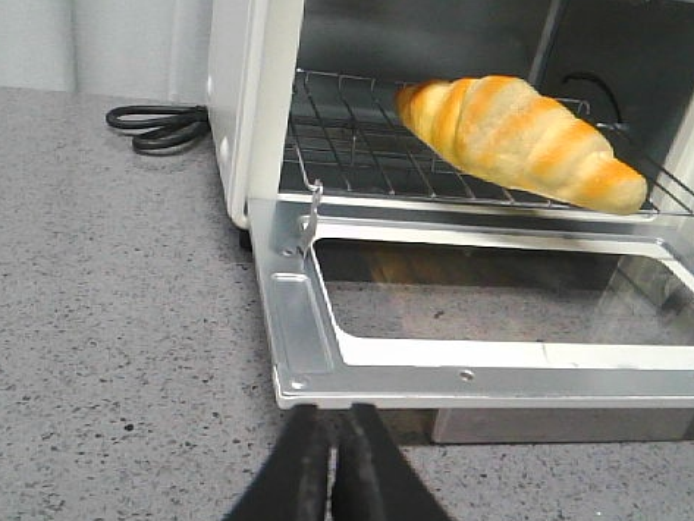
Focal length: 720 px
farther from camera: the point at (x=539, y=60) than the point at (x=110, y=408)? Yes or no?

yes

Please give distance of the point at (x=690, y=3) from the point at (x=539, y=60).

180 millimetres

Range to the point at (x=454, y=432)?

321 millimetres

I need to know which of the point at (x=229, y=392) and the point at (x=690, y=3) is farther from the camera.

the point at (x=690, y=3)

Guess how far the point at (x=232, y=504) is from the lens.

276 millimetres

camera to the point at (x=254, y=443) distance pls

304 millimetres

